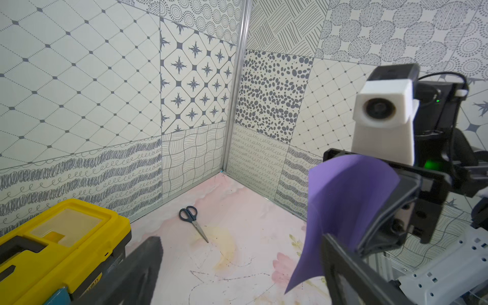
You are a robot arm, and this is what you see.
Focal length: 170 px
Prompt: How far forward along the gripper's axis does the yellow toolbox near (52, 237) sit relative to the gripper's fingertips?
Response: 15.9 cm more.

Prompt: Where is the yellow toolbox near (52, 237) left-right relative to the gripper fingers, and how far?
Response: 36.4 cm left, approximately.

